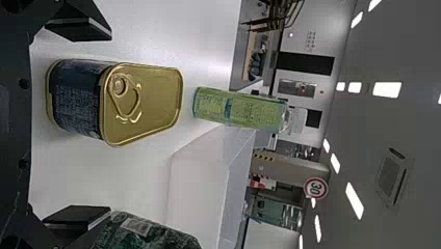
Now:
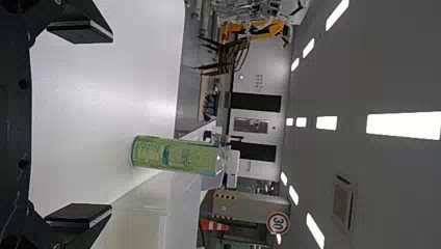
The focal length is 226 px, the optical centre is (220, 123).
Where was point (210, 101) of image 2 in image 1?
[256, 60]
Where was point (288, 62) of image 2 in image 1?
[348, 18]
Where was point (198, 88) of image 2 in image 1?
[244, 46]
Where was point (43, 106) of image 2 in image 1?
[120, 46]
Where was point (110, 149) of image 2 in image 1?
hidden
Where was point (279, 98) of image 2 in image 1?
[331, 59]
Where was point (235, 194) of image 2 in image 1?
[273, 156]
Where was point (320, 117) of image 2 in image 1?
[380, 83]
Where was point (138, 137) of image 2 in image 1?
[200, 88]
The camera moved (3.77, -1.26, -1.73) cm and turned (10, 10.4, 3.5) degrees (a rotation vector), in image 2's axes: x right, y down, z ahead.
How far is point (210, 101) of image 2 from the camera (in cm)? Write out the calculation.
Match in image 1: (256, 60)
Lens distortion: small
Corrected for the turn = (256, 60) rotated by (-10, -10.4, -3.5) degrees = (212, 101)
Shift in x = 212 - 210 = 2 px, too small to triangulate
Depth ≈ 514.9 cm
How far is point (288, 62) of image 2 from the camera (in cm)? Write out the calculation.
Match in image 1: (348, 18)
Lens distortion: small
Corrected for the turn = (348, 18) rotated by (-10, -10.4, -3.5) degrees = (288, 63)
Shift in y = 63 - 62 = 1 px, too small to triangulate
Depth ≈ 962.8 cm
